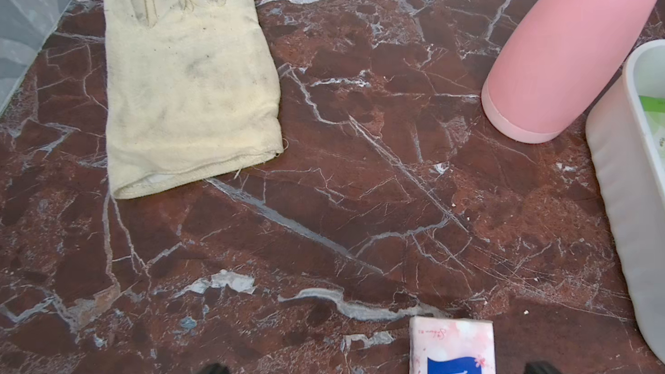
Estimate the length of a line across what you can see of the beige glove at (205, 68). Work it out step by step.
Real span ≈ 14.0 cm
Opposite edges: (108, 77), (273, 63)
Span in the image = √((273 - 108)² + (77 - 63)²) = 166 px
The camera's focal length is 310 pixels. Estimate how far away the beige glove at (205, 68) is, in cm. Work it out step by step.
Depth = focal length · real span / span in the image = 310 · 14.0 / 166 = 26.1 cm
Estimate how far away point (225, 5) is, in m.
0.297
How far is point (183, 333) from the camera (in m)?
0.208
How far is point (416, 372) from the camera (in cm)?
18.6
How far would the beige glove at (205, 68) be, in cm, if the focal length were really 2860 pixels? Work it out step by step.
Depth = focal length · real span / span in the image = 2860 · 14.0 / 166 = 241.2 cm
